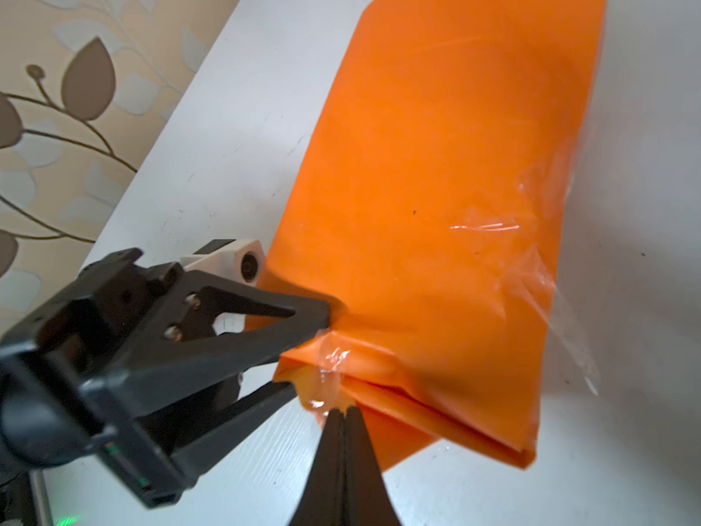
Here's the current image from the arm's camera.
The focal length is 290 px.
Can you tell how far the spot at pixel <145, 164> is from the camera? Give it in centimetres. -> 44.6
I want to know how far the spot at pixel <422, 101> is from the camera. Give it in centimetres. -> 14.7
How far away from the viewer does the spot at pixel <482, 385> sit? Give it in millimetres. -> 105
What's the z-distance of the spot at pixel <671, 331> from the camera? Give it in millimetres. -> 143
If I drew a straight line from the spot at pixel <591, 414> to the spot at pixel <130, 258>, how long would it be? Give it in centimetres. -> 24.5
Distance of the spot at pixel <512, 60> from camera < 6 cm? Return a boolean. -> False
